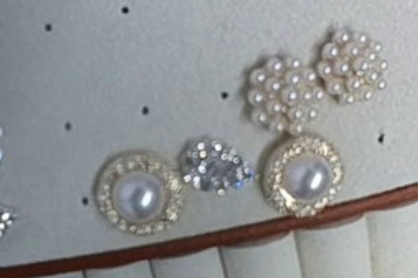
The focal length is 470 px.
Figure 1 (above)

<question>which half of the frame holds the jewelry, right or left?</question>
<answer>Right</answer>
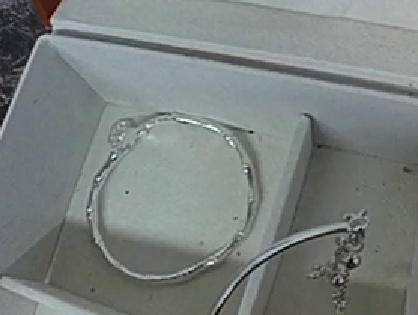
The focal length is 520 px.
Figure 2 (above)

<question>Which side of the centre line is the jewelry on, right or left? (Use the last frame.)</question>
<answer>Left</answer>
